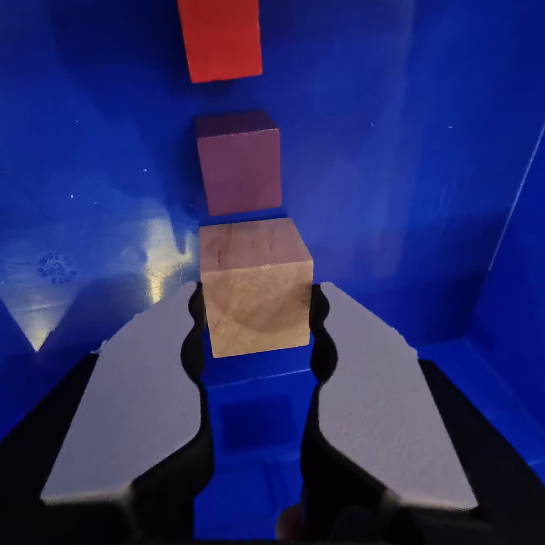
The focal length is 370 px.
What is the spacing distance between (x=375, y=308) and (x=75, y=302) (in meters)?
0.149

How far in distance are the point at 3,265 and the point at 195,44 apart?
113mm

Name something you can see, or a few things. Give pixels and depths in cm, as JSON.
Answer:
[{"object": "blue bin", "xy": [531, 162], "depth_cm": 17.2}, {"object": "purple cube", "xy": [239, 172], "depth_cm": 12.0}, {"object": "plain wooden cube", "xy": [253, 253], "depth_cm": 13.1}, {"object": "red cube", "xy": [219, 32], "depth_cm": 10.5}]

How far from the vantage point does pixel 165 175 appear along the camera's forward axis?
142 millimetres

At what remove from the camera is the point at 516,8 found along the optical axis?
139 millimetres

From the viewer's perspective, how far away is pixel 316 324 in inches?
4.69

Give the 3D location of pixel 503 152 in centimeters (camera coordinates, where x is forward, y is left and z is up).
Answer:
(16.7, -9.6, 4.8)

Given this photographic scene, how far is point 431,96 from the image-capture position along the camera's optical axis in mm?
148

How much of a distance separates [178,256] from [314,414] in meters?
0.106

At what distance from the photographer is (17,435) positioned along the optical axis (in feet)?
0.214

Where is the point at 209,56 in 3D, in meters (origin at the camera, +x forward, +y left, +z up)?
(0.108, 0.018, 0.057)

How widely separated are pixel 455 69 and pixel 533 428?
0.552 ft

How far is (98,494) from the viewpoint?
0.056 m

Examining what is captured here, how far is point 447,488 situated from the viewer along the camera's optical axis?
61 mm

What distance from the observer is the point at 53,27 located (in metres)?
0.114
